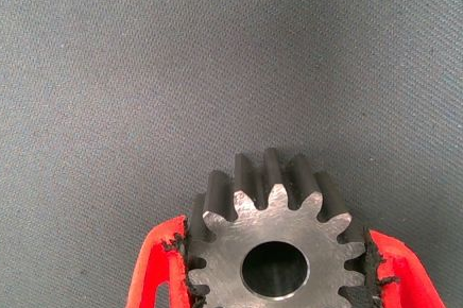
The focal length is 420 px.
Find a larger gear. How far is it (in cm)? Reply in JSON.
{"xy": [274, 257], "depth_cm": 9.6}
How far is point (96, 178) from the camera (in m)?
0.115
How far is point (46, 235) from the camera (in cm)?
12.0
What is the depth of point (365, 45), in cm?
10.5
